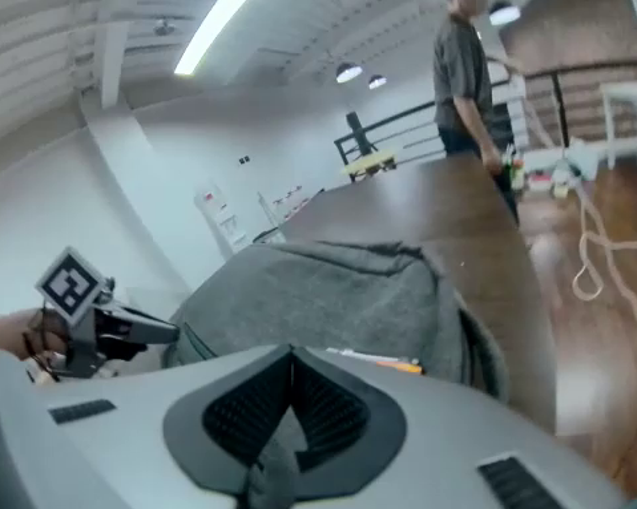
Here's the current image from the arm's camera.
Question: How far off is the surface at (246, 223) from the grey fabric backpack at (331, 295)? (in m) Just the number.
Answer: 2.94

Question: Pick the nearer of the grey fabric backpack at (331, 295) and the surface at (255, 265).
Answer: grey fabric backpack at (331, 295)

Question: Assess if the surface at (237, 378) is at a larger distance from the camera than the surface at (201, 95). True or false?
Answer: False.

Question: Quick one: depth of the surface at (279, 132)? (in m) Just the number.
Answer: 3.37

Question: Can you tell if the surface at (259, 132) is closer to the camera than the surface at (153, 229)? True or false?
Answer: False.

